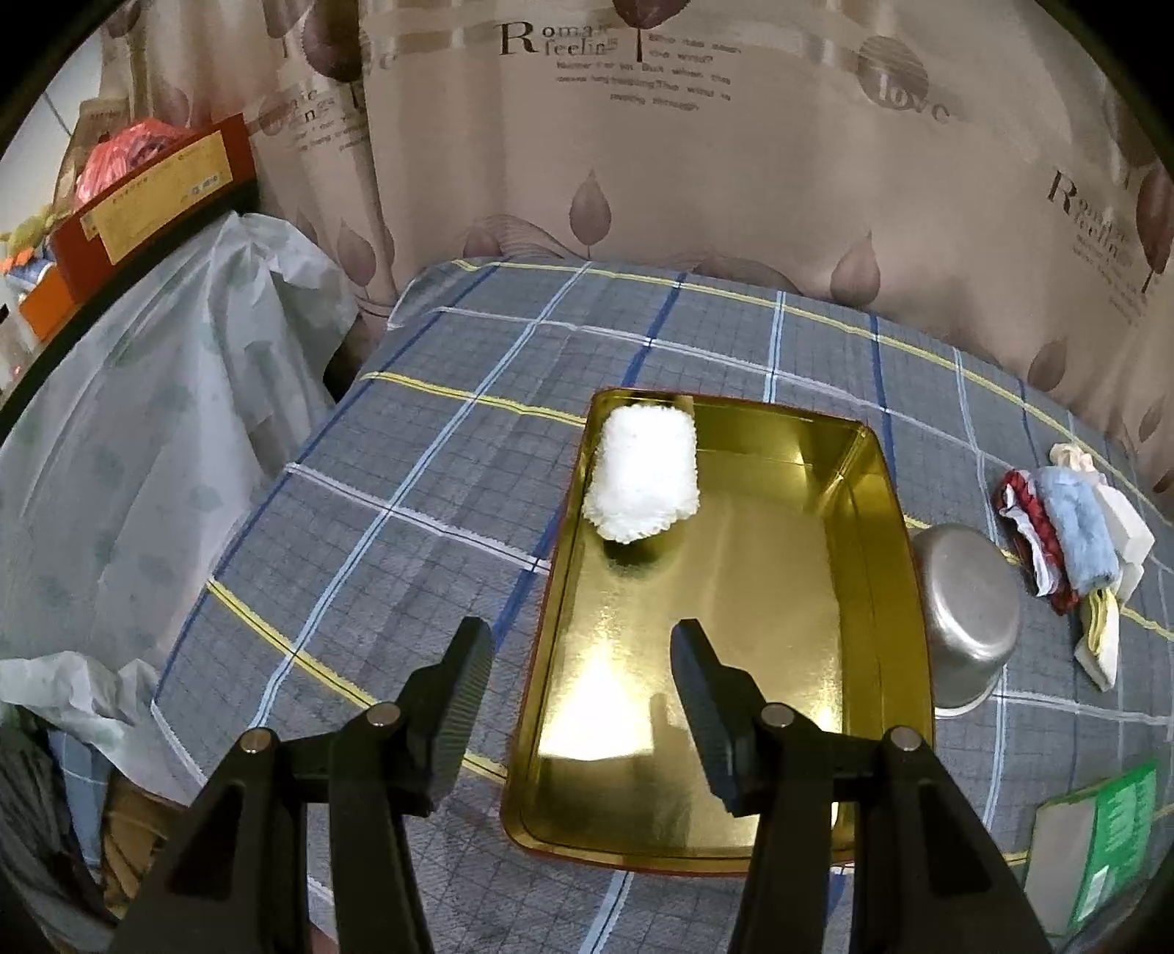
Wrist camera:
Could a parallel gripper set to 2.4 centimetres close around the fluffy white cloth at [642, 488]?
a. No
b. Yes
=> a.
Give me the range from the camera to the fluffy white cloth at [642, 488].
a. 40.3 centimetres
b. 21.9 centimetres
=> b.
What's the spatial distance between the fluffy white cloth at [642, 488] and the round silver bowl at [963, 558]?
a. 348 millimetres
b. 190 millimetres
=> b.
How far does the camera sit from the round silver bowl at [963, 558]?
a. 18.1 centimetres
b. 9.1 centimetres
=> a.
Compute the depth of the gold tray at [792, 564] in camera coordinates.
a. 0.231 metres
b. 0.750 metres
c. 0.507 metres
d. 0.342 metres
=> a.
